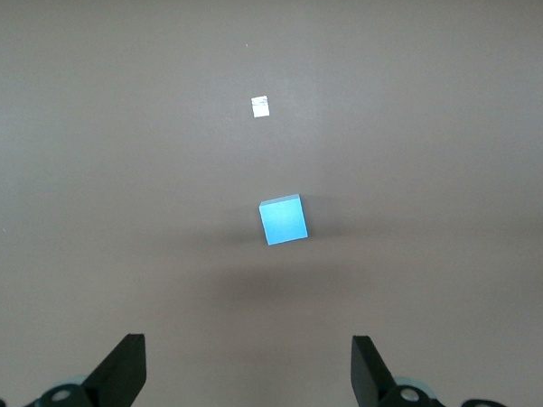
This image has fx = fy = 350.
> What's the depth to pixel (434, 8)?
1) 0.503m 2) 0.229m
1
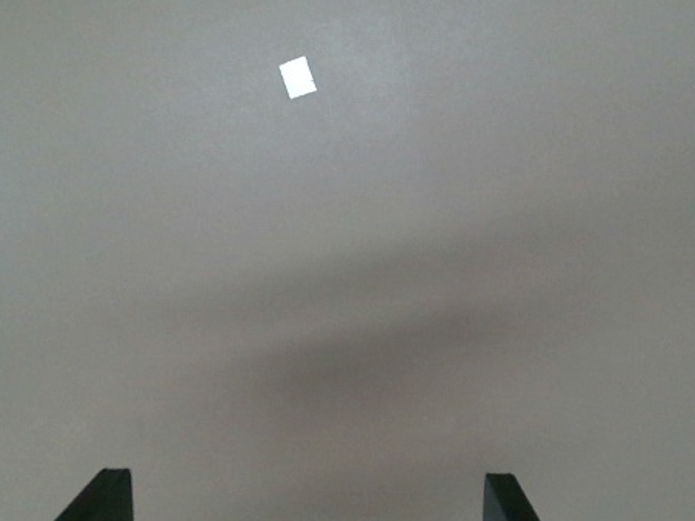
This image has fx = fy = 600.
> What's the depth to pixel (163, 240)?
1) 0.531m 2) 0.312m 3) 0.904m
1
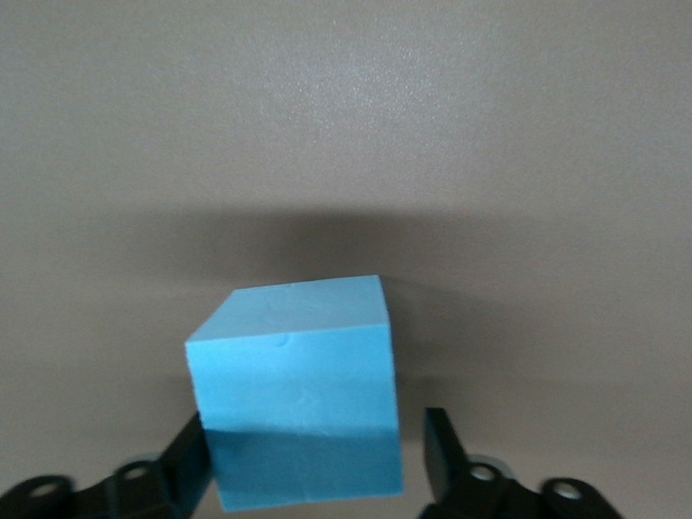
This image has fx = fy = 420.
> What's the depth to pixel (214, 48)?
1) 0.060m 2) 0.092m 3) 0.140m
3
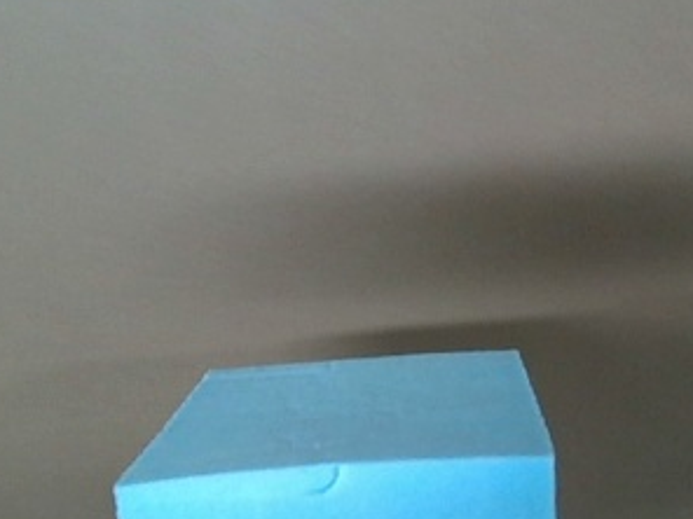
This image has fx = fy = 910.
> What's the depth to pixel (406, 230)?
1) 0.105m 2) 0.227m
2
